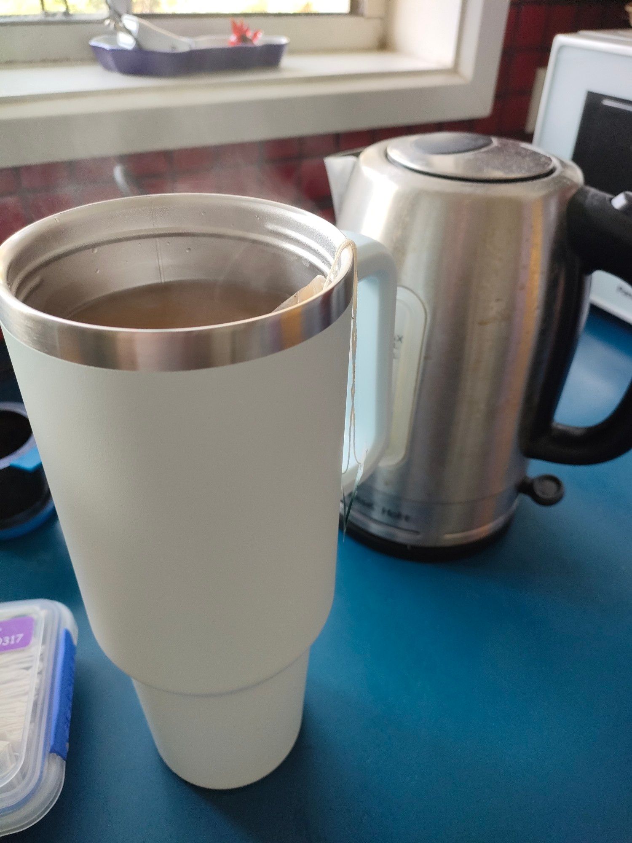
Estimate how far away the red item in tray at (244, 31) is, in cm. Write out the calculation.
Opposite edges: (231, 33), (262, 33)
True size ~ 3.9 cm
Size in pixels = 262 - 231 = 31 px
Focal length ~ 620 px
Distance from the camera = focal length * true size / size in pixels = 620 * 3.9 / 31 = 78.0 cm
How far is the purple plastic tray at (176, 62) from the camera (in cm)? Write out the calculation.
Opposite edges: (92, 50), (284, 52)
True size ~ 22.2 cm
Size in pixels = sqrt((284 - 92)**2 + (52 - 50)**2) = 192 px
Distance from the camera = focal length * true size / size in pixels = 620 * 22.2 / 192 = 71.7 cm
